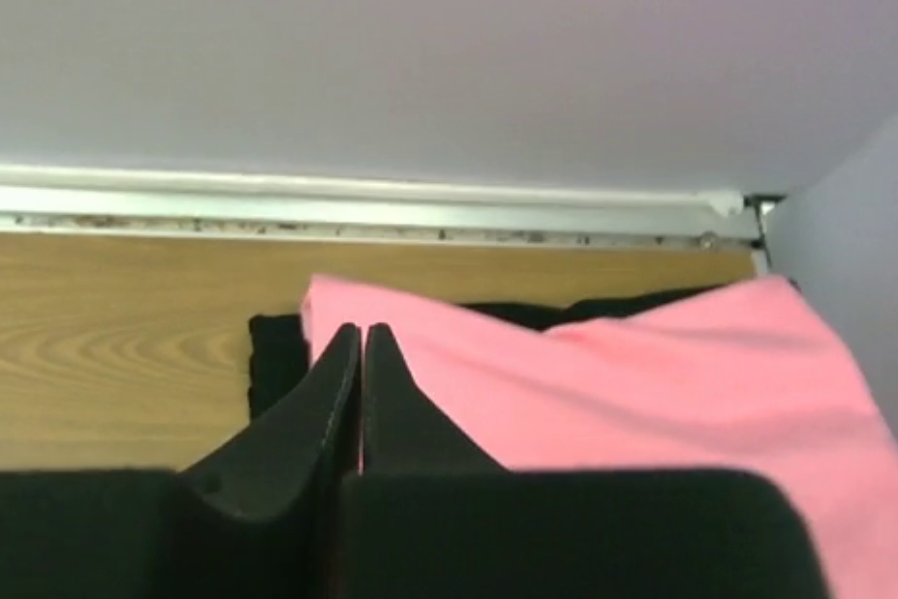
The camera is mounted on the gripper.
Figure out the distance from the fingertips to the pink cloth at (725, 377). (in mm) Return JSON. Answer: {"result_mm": 259}
